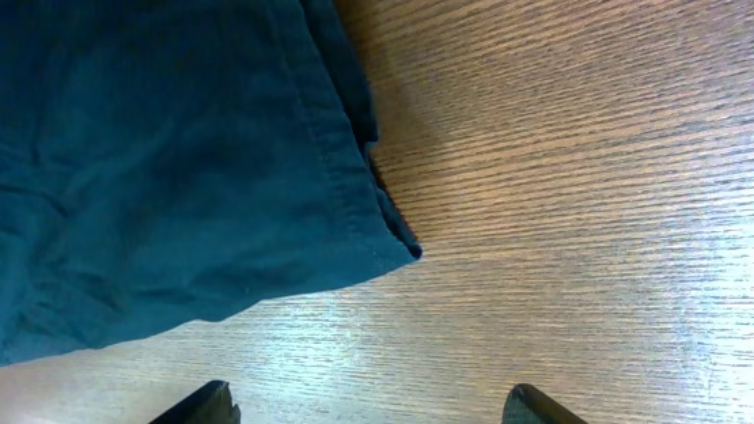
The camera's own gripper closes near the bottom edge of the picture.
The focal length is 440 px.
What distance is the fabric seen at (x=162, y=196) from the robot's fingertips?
Around 5.7 inches to the fabric seen at (x=162, y=196).

